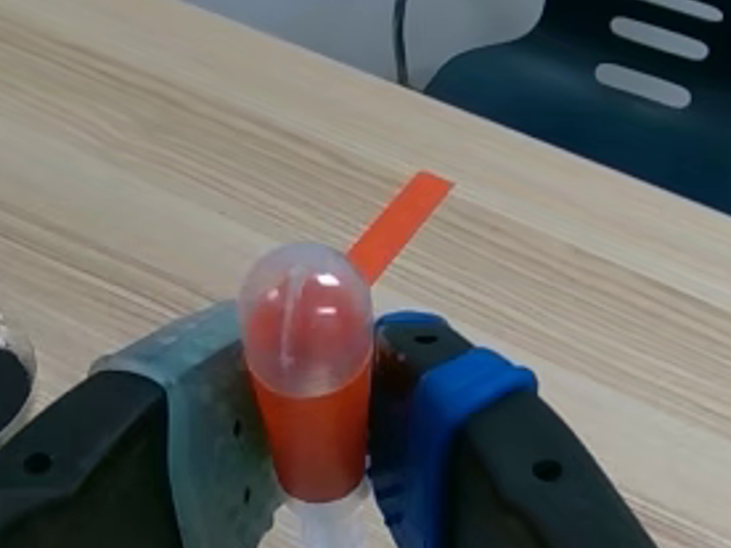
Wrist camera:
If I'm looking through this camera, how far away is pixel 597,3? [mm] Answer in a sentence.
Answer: The estimated depth of pixel 597,3 from the camera is 1110 mm.
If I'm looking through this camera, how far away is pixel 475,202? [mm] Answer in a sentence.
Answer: The estimated depth of pixel 475,202 from the camera is 520 mm.
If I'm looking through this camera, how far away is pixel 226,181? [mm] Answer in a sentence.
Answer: The estimated depth of pixel 226,181 from the camera is 512 mm.
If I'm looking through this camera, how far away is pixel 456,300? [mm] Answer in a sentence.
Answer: The estimated depth of pixel 456,300 from the camera is 468 mm.
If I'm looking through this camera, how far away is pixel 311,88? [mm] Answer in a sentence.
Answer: The estimated depth of pixel 311,88 from the camera is 577 mm.
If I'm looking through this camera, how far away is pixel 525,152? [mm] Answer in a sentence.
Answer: The estimated depth of pixel 525,152 from the camera is 555 mm.
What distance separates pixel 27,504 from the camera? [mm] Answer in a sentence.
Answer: The camera is separated from pixel 27,504 by 80 mm.
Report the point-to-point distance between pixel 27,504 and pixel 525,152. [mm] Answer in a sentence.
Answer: The Euclidean distance from pixel 27,504 to pixel 525,152 measures 494 mm.
